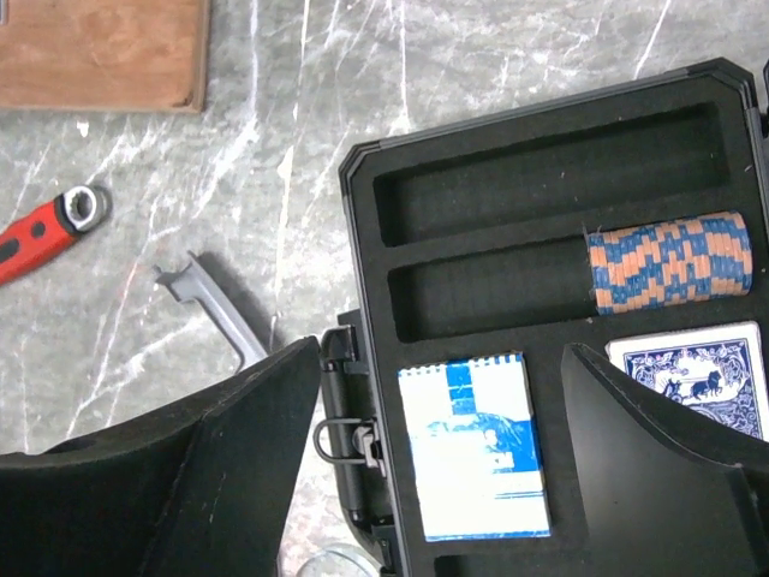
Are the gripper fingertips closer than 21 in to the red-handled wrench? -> yep
